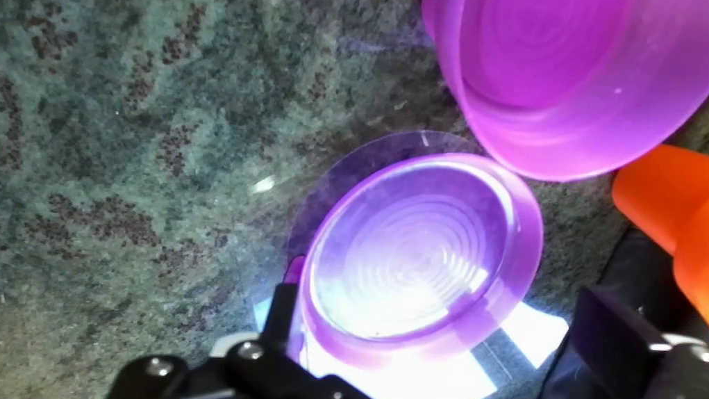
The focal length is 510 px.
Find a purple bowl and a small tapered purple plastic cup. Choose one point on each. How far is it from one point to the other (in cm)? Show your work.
Purple bowl: pixel (423, 258), depth ≈ 37.7 cm
Small tapered purple plastic cup: pixel (581, 74), depth ≈ 23.3 cm
Offset across the image ≈ 9.9 cm
Depth offset = 37.7 − 23.3 = 14.4 cm
Straight-line distance = √(offset across the image² + depth offset²) = √(9.9² + 14.4²) = 17.5 cm
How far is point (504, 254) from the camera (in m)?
0.39
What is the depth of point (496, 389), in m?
0.50
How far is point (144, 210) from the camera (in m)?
0.30
